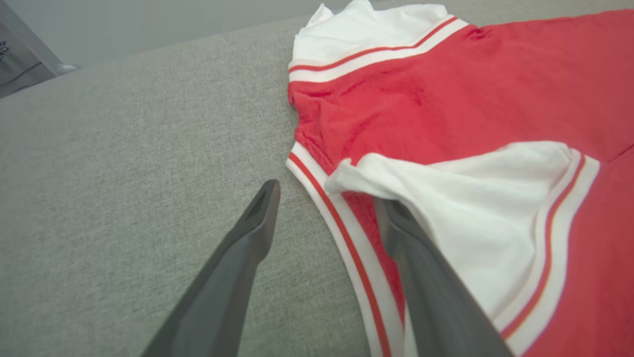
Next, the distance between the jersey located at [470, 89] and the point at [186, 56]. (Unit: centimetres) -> I get 23.4 cm.
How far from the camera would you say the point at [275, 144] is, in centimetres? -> Close to 15.2 cm.
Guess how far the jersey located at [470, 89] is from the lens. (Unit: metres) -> The depth is 0.166 m.
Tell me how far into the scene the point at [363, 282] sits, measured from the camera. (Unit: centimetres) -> Roughly 11.1 cm.
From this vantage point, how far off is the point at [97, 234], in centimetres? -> Somewhere near 12.5 cm.
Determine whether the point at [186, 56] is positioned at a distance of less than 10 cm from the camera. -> no
